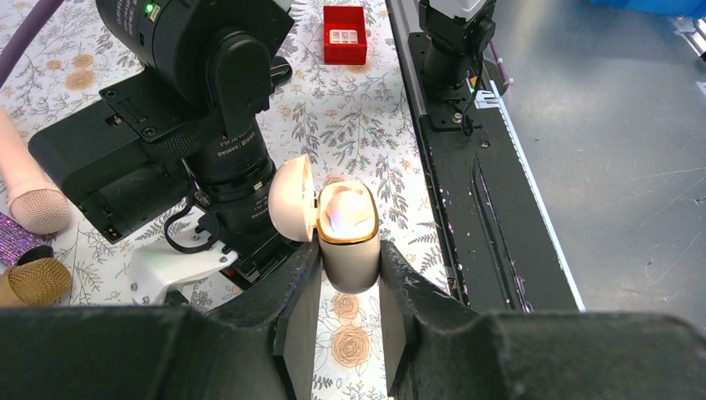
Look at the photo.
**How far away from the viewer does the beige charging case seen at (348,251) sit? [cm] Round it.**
around 12 centimeters

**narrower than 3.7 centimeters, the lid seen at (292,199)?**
yes

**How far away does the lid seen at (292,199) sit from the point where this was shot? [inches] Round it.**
around 5 inches

